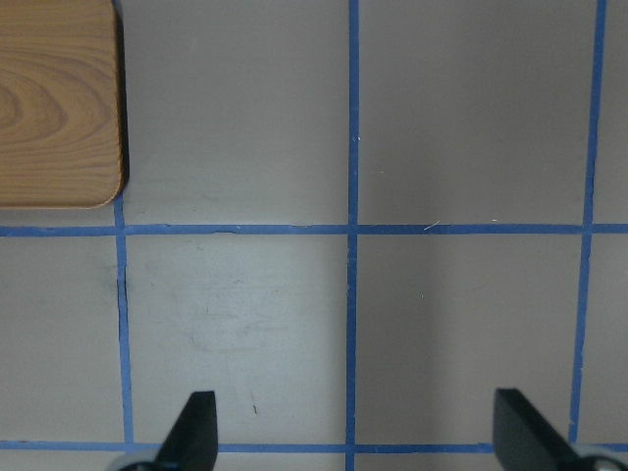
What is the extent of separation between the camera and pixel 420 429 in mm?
490

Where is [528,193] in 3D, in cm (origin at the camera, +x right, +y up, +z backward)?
(21.4, 4.2, -46.3)

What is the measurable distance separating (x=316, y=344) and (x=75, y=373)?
10.31 inches

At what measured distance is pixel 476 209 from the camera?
0.47 metres

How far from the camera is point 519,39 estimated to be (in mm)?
447

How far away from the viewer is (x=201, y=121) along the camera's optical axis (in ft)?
1.50

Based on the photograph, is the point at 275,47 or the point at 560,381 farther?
the point at 560,381

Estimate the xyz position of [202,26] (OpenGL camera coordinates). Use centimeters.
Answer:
(-11.5, 20.7, -44.9)

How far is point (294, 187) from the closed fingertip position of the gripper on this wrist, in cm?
32.4

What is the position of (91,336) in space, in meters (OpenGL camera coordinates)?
(-0.241, -0.108, -0.483)

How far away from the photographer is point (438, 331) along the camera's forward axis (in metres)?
0.48

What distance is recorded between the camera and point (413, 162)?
0.46 meters

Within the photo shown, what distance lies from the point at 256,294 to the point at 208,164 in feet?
0.47

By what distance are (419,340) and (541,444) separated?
374 millimetres

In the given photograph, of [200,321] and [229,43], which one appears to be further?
[200,321]

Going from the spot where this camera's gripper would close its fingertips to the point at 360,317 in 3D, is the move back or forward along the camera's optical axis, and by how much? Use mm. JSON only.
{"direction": "forward", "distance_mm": 317}

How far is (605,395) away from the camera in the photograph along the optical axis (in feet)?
1.59

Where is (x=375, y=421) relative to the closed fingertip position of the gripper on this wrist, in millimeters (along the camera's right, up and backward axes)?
(50, -143, -329)

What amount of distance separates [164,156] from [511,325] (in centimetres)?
40.1

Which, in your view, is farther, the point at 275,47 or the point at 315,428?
the point at 315,428

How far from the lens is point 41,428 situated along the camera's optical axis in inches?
19.44

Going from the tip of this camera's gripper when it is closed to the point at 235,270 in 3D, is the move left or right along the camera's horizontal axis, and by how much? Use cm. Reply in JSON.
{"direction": "left", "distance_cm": 9.8}

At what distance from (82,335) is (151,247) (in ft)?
0.40

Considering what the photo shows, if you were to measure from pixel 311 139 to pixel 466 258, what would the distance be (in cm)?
20.1

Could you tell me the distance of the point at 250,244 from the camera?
1.545ft
